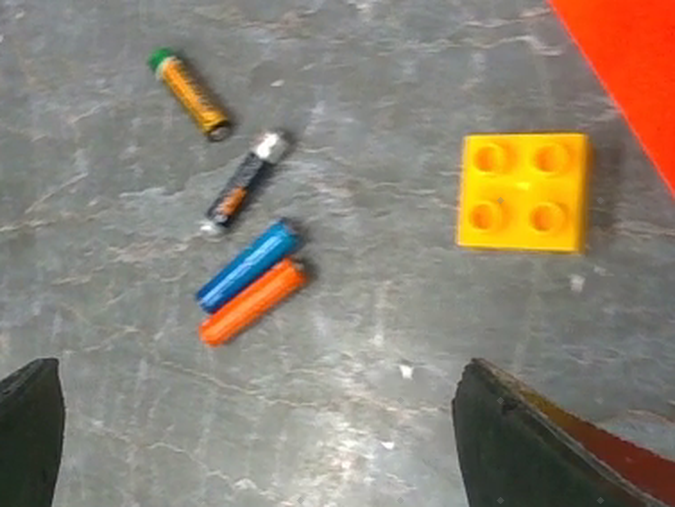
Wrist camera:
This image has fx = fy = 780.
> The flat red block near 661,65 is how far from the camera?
0.212 m
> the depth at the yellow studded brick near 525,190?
0.216 m
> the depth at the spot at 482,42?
0.246 m
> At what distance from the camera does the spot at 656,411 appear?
0.217 m
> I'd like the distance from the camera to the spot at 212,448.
0.271 m
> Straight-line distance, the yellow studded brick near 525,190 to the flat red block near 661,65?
0.047 m
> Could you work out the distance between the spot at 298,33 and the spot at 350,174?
0.055 m
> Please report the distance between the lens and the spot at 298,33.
0.273 m
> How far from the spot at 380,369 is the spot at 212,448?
0.070 m
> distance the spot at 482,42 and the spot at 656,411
0.119 m
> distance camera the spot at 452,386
0.239 m
